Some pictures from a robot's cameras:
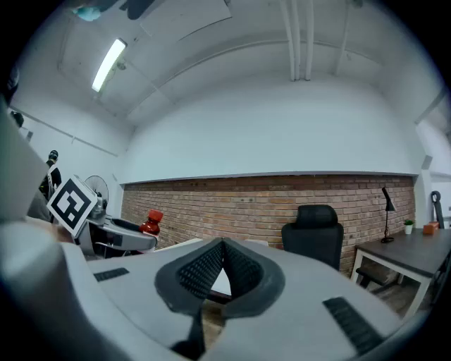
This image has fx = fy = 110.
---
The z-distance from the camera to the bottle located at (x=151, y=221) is 7.4 inches.
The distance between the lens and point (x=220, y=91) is 49.0 inches.
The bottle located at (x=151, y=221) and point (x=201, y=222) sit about 37.8 inches from each other.
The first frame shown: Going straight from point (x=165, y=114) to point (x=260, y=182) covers 78.7 inches.
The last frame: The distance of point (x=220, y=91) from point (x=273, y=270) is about 70.8 inches.
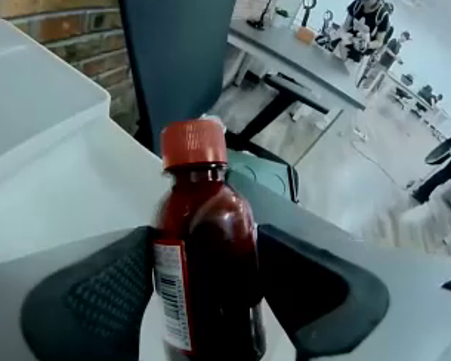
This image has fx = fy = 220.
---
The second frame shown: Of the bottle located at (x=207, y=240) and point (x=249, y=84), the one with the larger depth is point (x=249, y=84).
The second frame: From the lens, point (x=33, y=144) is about 4.7 inches away.
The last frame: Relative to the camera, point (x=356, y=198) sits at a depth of 70.4 inches.
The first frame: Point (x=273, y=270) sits 2.0 inches from the camera.
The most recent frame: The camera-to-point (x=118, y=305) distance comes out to 3.0 inches.
